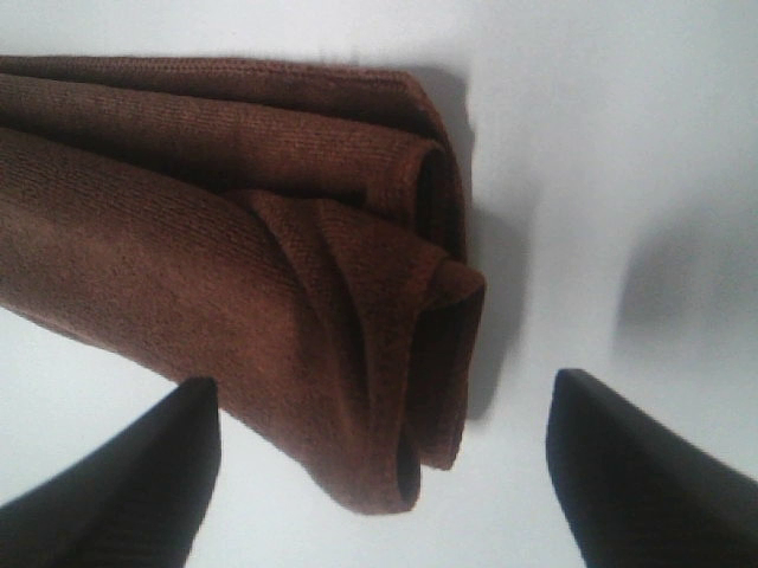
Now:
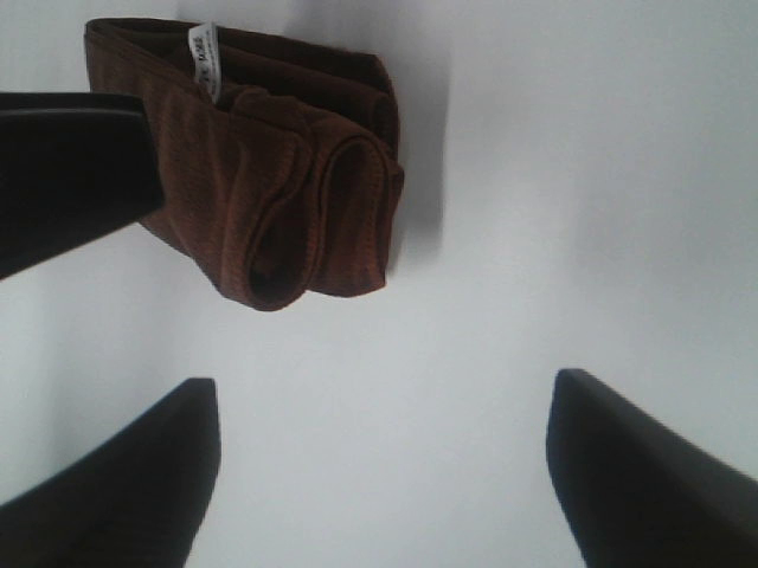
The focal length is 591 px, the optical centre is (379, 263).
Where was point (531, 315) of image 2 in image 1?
hidden
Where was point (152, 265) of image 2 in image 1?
out of view
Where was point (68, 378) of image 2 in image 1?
out of view
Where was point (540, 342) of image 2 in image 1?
hidden
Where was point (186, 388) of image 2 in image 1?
on the gripper
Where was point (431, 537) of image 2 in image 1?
out of view
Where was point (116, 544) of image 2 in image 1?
on the gripper
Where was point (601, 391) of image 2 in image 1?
on the gripper
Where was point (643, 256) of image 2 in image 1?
[538, 309]
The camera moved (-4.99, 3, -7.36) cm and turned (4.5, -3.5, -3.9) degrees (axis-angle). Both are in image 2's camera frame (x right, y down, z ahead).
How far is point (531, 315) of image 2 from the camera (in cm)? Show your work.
In image 1: hidden, so can't triangulate
Depth by eye ≈ 24.9 cm
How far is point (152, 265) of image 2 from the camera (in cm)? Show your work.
In image 1: out of view, so can't triangulate
Depth by eye ≈ 34.9 cm
